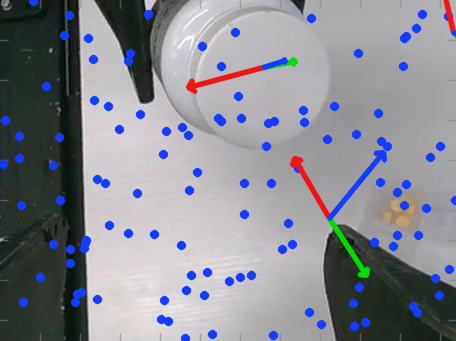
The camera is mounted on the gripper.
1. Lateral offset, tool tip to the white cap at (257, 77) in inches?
0.7 inches to the right.
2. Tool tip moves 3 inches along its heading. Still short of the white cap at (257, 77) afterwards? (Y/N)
N.
